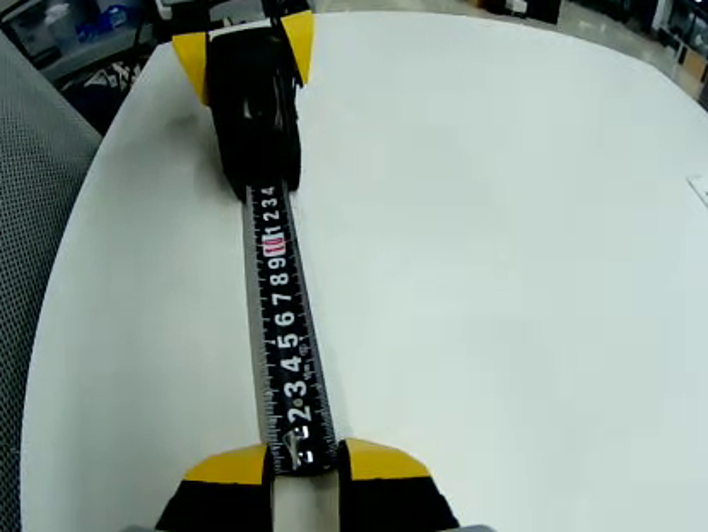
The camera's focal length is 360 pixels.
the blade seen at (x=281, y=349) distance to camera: 0.137 meters
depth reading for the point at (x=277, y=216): 0.181 meters
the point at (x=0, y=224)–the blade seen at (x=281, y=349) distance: 0.212 meters
